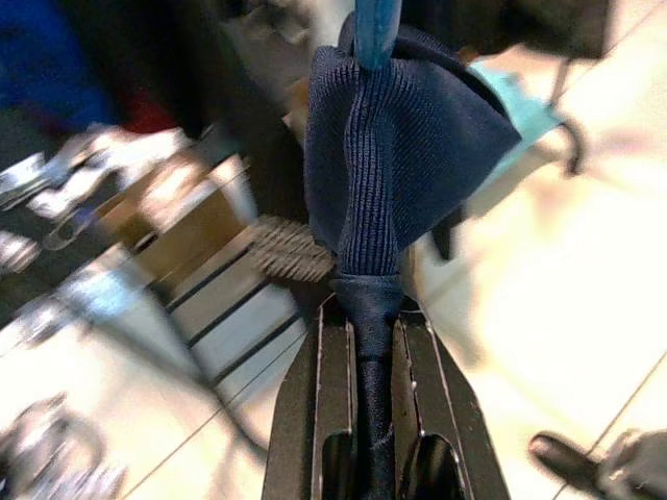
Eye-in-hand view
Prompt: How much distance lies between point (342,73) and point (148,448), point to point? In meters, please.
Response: 0.972 m

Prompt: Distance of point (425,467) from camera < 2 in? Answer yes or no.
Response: No

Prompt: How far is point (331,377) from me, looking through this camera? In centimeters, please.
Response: 7.5 cm

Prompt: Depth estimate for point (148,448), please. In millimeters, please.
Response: 865 mm

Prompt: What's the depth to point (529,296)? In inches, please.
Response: 35.2 in

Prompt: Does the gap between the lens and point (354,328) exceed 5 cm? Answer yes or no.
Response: Yes

